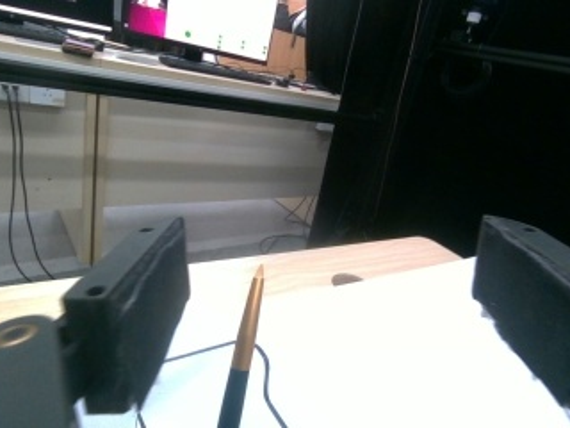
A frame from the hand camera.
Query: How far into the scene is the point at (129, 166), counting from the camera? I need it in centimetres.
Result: 139.2 cm.
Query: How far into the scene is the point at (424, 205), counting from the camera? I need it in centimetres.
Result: 143.5 cm.
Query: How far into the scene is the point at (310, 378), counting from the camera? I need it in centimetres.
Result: 27.7 cm.
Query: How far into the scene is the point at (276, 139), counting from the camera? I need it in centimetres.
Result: 171.1 cm.
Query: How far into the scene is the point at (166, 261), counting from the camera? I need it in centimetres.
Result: 8.4 cm.
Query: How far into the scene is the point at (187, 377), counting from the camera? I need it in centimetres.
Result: 25.3 cm.
